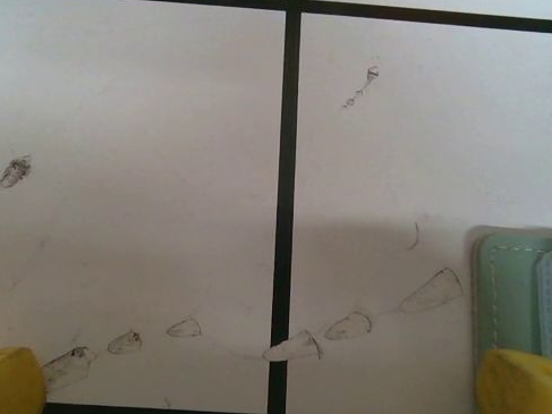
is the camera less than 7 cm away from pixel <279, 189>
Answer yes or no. no
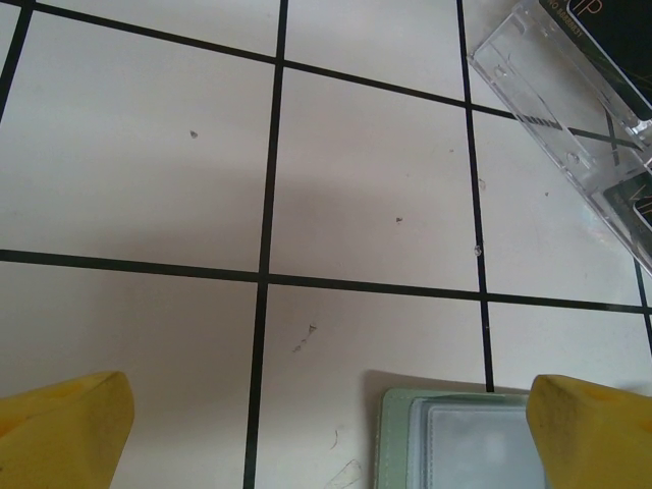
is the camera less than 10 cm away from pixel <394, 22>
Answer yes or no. no
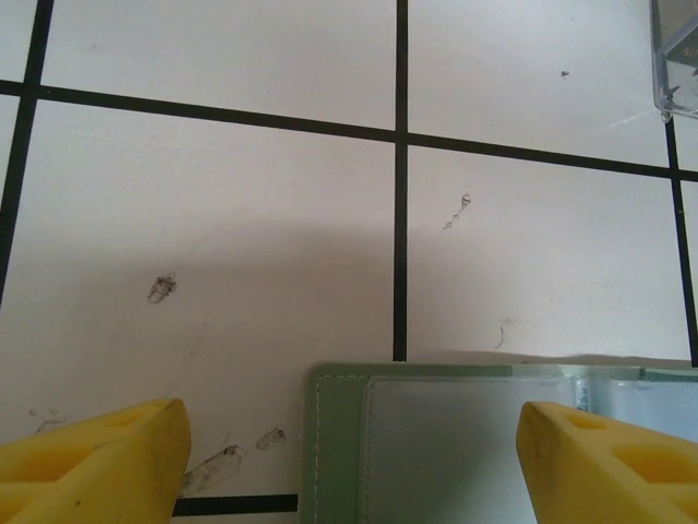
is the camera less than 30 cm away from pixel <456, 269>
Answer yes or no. yes
